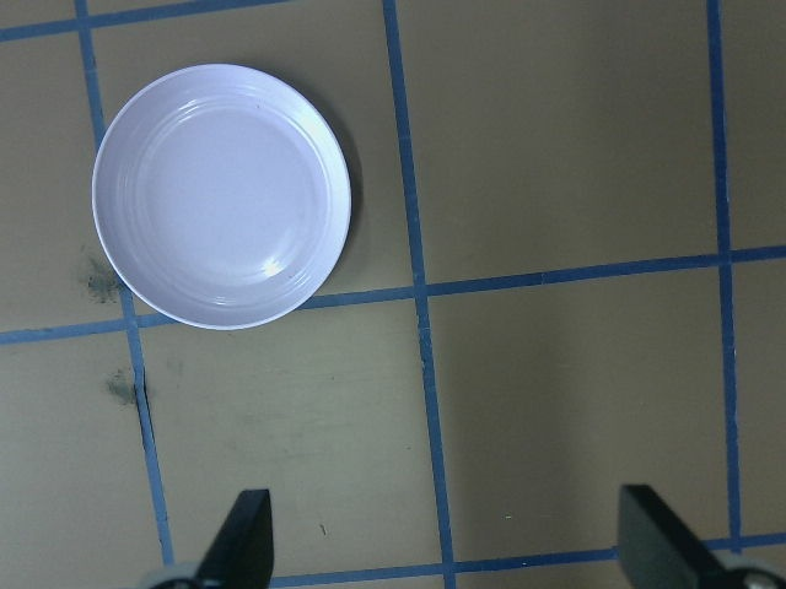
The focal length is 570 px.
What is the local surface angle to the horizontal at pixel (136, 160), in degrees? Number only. 31
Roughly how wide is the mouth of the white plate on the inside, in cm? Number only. 19.0
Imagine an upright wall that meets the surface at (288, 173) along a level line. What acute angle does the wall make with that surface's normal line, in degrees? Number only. 2
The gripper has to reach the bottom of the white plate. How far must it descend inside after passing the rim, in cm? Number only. 2.3
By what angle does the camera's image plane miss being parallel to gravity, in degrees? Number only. 83
